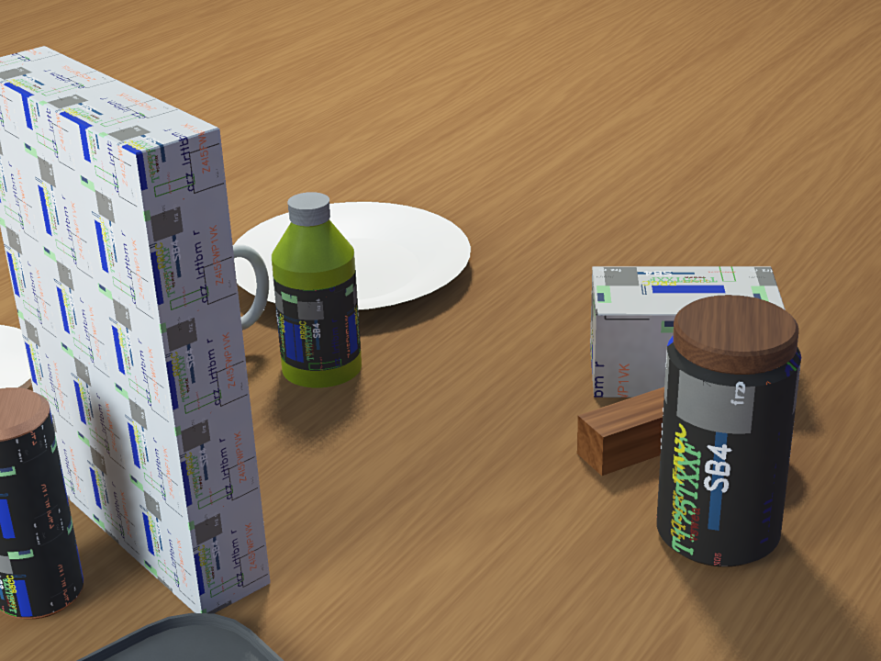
range to the bottle at <316, 296>	101.3 centimeters
farther from lens, the block at <621, 432> or the spot at pixel <267, 647>	The block at <621, 432>
closer: the spot at pixel <242, 280> or the spot at pixel <380, 585>	The spot at pixel <380, 585>
camera depth of the box at <134, 319>	75.2 centimeters
depth at the jar at <727, 429>	80.2 centimeters
